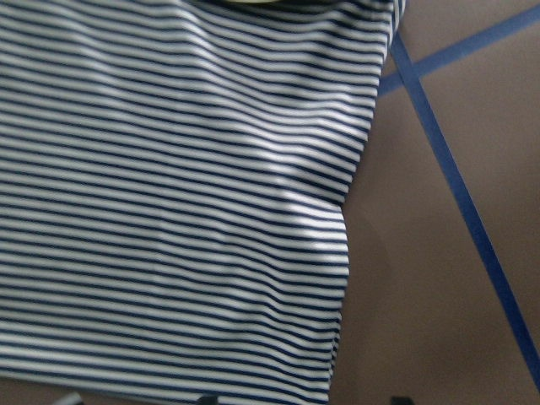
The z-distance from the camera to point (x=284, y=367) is 25.7 centimetres.
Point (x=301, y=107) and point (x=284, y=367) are 17.3 centimetres apart.
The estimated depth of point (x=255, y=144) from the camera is 25.3 centimetres.
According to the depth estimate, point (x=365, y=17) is 25.8 centimetres from the camera.
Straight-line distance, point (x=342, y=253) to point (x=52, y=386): 20.1 centimetres.
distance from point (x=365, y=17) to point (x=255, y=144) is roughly 11.2 centimetres
